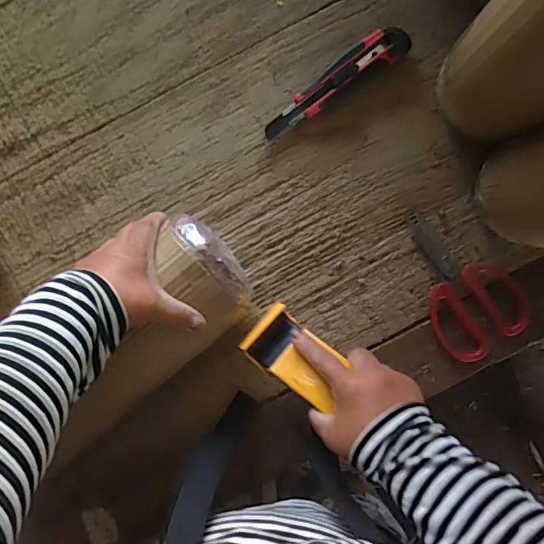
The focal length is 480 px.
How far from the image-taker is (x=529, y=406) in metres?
1.293

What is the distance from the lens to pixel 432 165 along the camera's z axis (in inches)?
22.21

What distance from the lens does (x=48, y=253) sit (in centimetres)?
57.5

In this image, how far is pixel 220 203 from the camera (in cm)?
57.0

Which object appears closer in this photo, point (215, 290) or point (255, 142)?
point (215, 290)

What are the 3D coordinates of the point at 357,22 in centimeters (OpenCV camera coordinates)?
(9.8, -28.6, 55.4)

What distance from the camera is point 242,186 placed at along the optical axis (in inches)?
22.40

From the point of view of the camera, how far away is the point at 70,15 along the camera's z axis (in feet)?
1.819

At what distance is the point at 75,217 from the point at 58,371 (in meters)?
0.271

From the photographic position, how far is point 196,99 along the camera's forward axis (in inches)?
22.03

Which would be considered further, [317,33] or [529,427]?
[529,427]

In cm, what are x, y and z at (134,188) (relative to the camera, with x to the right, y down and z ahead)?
(-16.1, -9.8, 56.7)

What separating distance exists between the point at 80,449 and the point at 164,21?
0.517 meters

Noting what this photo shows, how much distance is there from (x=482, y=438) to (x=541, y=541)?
109.7 cm

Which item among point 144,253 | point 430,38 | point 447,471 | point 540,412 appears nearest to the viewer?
point 447,471

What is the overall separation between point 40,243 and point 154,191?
15.0 cm

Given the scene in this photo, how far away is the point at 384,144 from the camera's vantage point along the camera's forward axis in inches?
22.10

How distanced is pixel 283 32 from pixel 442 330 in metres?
0.392

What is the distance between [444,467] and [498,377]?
1039 mm

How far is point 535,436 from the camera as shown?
1.313 meters

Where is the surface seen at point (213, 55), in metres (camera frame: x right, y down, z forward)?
(-0.067, -0.249, 0.555)

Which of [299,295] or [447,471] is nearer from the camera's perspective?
[447,471]

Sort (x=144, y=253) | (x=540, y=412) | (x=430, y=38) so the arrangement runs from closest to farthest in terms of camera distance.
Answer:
(x=144, y=253) → (x=430, y=38) → (x=540, y=412)
